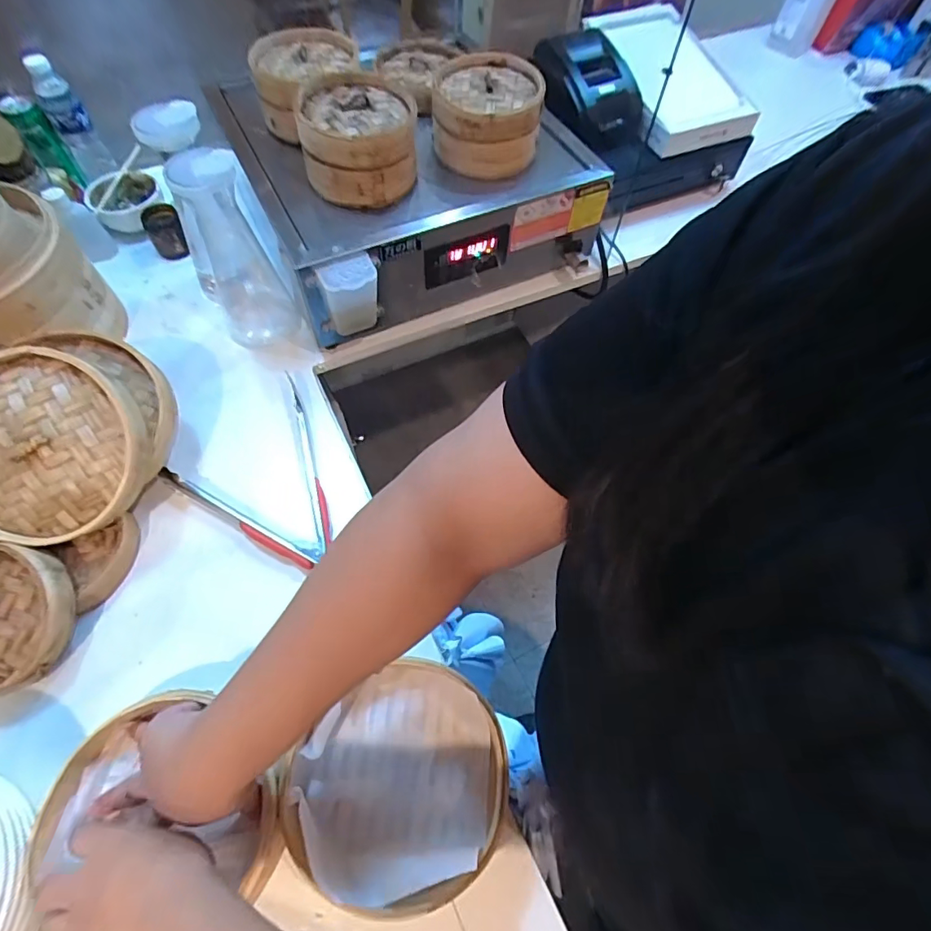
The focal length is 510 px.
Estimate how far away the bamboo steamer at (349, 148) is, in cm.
66.7
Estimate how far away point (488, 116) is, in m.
0.670
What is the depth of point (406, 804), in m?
0.433
